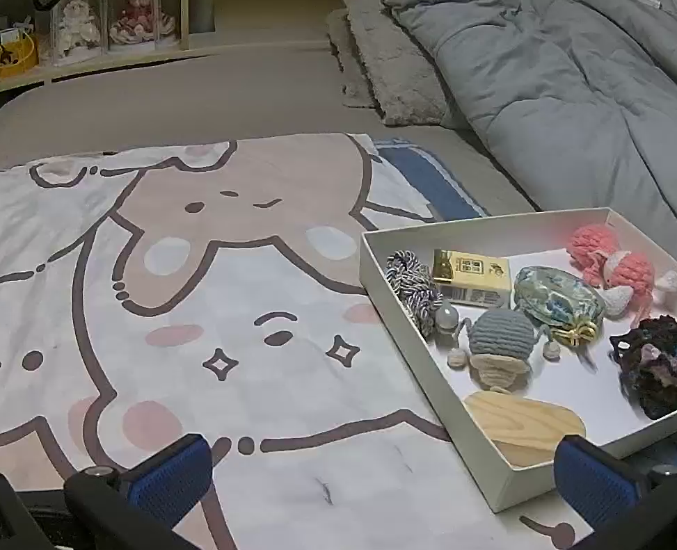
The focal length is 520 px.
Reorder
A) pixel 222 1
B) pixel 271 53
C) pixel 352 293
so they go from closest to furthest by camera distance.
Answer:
pixel 352 293 < pixel 271 53 < pixel 222 1

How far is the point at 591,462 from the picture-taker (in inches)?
4.27

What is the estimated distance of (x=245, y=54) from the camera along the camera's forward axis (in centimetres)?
110.2

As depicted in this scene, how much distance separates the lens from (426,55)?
886 mm

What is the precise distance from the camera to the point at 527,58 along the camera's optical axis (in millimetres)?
763

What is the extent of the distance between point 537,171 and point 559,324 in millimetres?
315

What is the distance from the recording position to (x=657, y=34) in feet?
2.374

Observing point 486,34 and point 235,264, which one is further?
point 486,34

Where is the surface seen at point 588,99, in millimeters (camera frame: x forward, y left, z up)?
(695, -373, 276)

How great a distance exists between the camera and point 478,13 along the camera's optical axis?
2.691 ft

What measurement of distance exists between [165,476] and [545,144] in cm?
67.4

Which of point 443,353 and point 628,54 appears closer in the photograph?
point 443,353

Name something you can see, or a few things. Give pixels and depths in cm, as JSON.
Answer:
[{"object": "wooden shelf", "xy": [36, 18], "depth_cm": 100.9}, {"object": "grey crochet toy", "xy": [498, 337], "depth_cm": 36.2}, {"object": "fuzzy grey pillow", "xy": [399, 61], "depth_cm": 89.2}, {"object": "rumpled grey duvet", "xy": [661, 104], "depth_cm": 62.7}, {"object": "pink crochet toy", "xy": [608, 261], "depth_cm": 47.4}, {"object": "cartoon-print blanket", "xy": [36, 297], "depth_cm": 43.6}]

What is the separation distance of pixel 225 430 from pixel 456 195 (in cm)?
42.5

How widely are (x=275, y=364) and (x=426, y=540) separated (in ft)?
0.593

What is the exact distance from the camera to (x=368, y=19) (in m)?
0.962

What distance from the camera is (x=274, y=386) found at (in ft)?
1.249

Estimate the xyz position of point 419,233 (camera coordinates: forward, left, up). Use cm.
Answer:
(48.5, -7.6, 3.9)
